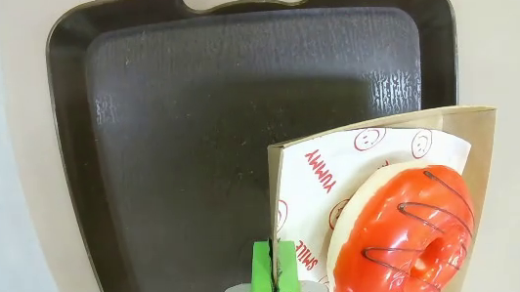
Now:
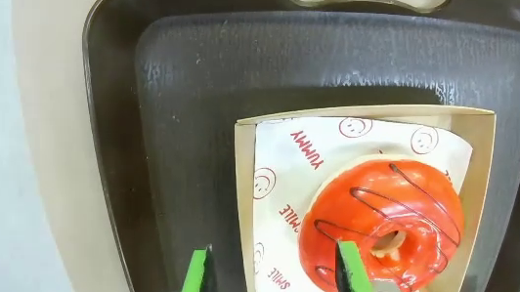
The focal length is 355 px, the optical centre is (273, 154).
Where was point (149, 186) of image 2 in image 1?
[98, 164]
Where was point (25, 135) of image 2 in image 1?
[7, 133]
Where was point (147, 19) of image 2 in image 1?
[89, 36]
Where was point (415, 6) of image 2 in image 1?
[285, 1]
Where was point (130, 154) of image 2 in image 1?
[82, 138]
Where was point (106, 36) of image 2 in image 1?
[61, 50]
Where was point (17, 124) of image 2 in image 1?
[1, 125]
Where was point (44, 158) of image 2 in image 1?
[21, 150]
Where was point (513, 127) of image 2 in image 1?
[399, 91]
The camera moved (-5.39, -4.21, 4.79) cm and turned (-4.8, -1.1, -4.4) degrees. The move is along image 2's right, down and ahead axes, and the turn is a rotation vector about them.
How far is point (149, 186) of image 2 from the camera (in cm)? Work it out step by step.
Same point in image 1: (98, 164)
Lens distortion: too large to triangulate
Depth ≈ 20.1 cm
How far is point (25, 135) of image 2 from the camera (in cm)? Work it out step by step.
Same point in image 1: (7, 133)
Lens distortion: too large to triangulate
Depth ≈ 19.1 cm
